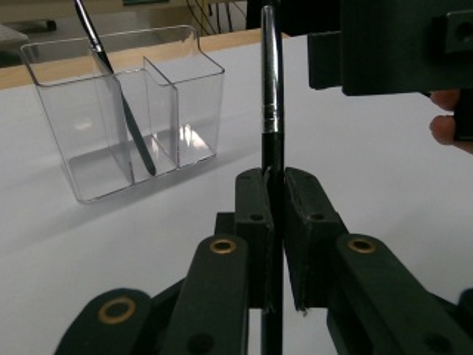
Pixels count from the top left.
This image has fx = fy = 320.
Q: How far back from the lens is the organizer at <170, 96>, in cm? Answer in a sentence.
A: The organizer at <170, 96> lies at roughly 23cm from the camera.
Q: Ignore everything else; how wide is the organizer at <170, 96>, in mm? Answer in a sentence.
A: The real-world width of the organizer at <170, 96> is close to 129mm.
